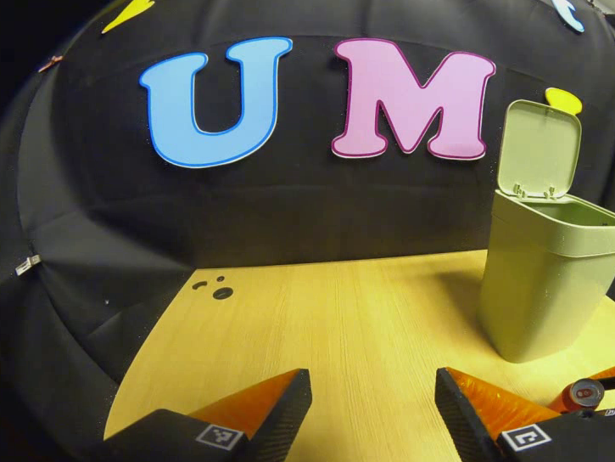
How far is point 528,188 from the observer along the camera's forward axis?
35.9cm

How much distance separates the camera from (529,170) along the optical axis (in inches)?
13.65

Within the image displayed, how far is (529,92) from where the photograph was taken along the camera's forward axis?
38.8 cm

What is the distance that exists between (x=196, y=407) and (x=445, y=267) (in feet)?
2.254

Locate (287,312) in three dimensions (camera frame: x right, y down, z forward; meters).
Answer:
(-0.049, 0.197, 0.565)

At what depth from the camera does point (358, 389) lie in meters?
0.345

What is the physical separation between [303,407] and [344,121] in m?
0.523

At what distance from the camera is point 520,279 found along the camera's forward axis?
1.004 feet

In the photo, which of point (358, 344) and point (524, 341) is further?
point (358, 344)

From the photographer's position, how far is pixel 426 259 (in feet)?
2.310

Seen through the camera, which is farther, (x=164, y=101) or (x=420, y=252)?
(x=420, y=252)

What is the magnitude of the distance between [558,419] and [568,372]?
0.437m

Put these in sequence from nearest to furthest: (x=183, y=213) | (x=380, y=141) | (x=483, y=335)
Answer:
(x=483, y=335), (x=380, y=141), (x=183, y=213)

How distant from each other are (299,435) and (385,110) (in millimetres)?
644

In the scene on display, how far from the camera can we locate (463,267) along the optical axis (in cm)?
63.4

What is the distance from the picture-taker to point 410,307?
1.708ft

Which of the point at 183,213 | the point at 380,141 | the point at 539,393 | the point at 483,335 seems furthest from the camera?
the point at 183,213

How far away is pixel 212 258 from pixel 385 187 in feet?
1.656

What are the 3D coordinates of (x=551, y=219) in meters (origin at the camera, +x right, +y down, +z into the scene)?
(0.289, -0.024, 0.228)

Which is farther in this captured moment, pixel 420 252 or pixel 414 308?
pixel 420 252

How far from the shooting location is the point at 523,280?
29.6cm

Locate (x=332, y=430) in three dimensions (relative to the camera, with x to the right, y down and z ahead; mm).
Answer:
(16, 306, 277)

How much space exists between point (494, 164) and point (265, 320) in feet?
2.125
